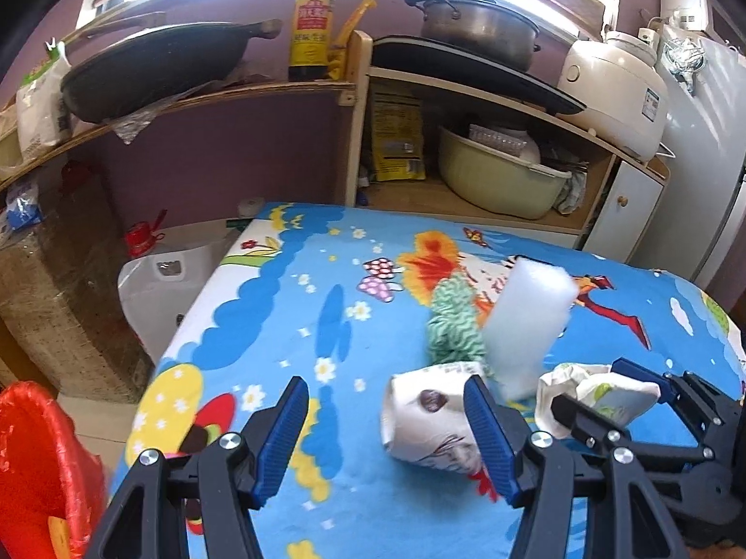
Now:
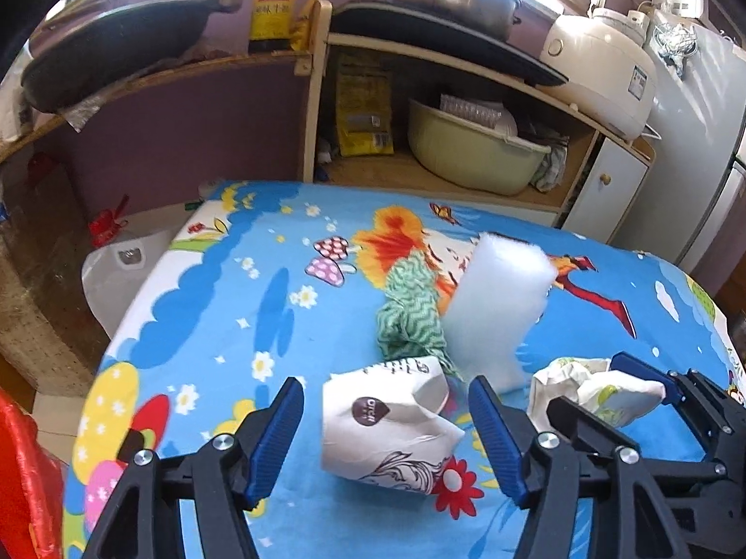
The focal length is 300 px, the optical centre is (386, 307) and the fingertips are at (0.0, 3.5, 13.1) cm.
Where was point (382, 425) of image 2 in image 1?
[442, 412]
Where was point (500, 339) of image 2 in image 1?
[530, 350]
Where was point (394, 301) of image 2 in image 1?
[441, 315]
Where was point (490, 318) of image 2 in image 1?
[522, 331]
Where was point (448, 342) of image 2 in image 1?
[488, 350]
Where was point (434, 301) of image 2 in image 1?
[475, 315]
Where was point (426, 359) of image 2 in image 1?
[471, 363]
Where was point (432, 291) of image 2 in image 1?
[472, 307]
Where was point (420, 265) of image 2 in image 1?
[461, 284]
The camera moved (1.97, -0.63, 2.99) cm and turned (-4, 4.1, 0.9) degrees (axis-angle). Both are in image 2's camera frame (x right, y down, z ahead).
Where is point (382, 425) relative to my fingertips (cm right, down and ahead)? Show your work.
Match in image 1: (442, 412)
Lens distortion: too large to triangulate
Depth ≈ 11.5 cm
Right of the camera ≈ -0.1 cm
Down from the camera ≈ 4.8 cm
Offset = (right, down, depth) - fingertips = (-0.1, 4.8, 11.5) - (0.0, 3.5, 13.1) = (-0.1, 1.3, -1.6) cm
Would closing now pinch that exact spot? yes
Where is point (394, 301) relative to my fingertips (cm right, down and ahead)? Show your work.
Match in image 1: (441, 315)
Lens distortion: small
Corrected for the turn = (441, 315) rotated by (4, -4.1, -0.9) degrees = (419, 293)
Disparity in x = 419 - 394 = 25 px
Pixels from centre = 419 - 386 = 33 px
Depth = (focal length * move right - pixels from centre * move ahead) / disparity = (300 * 1.97 - 33 * 2.99) / 25 = (591 - 98.67) / 25 = 492.33 / 25 = 19.7 cm
Right of the camera = (x - centre x) * depth / focal length = (394 - 386) * 19.7 / 300 = 0.5 cm
Down from the camera = (y - centre y) * depth / focal length = (301 - 307) * 19.7 / 300 = -0.4 cm
Offset = (right, down, depth) - fingertips = (0.5, -0.4, 19.7) - (0.0, 3.5, 13.1) = (0.5, -3.9, 6.6) cm
Would closing now pinch that exact spot? no
